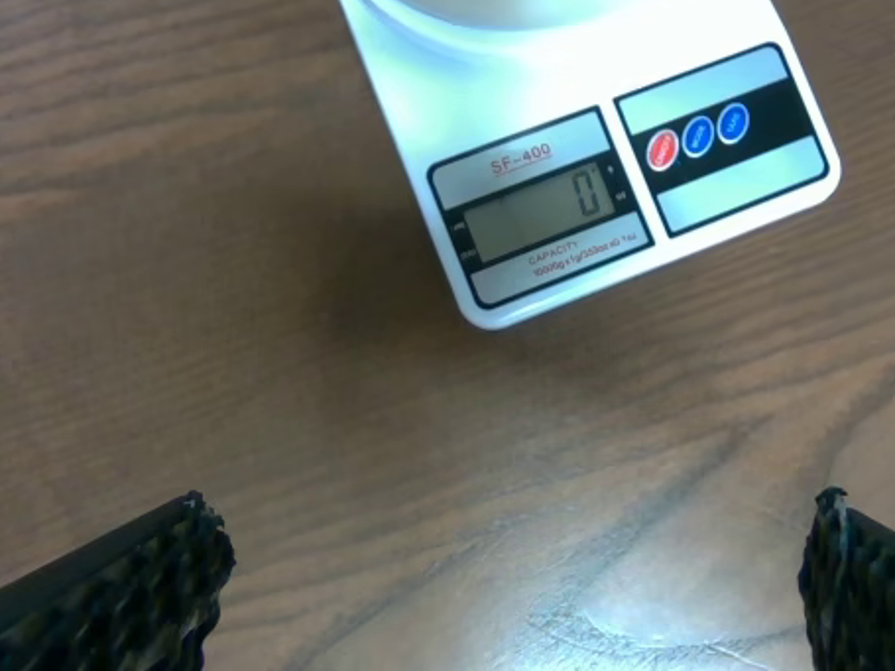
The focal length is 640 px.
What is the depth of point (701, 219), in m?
0.232
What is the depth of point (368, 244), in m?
0.243
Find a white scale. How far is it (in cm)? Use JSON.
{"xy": [614, 138], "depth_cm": 23.1}
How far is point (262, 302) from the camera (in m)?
0.238
